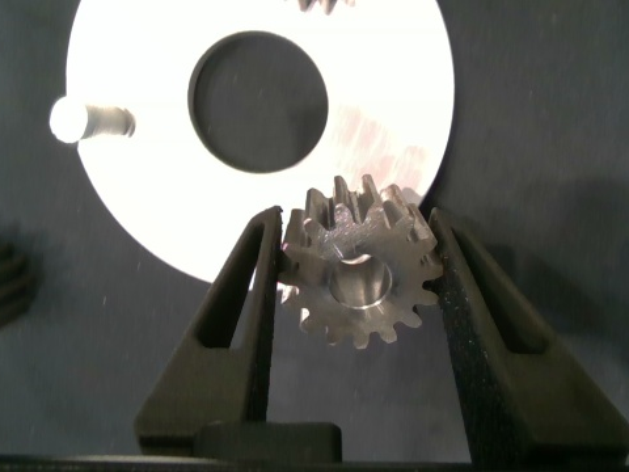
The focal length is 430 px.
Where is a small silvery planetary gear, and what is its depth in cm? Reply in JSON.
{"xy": [358, 294], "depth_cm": 11.4}
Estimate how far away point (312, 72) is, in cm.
15.0
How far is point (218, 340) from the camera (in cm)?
8.4
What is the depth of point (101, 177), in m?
0.157
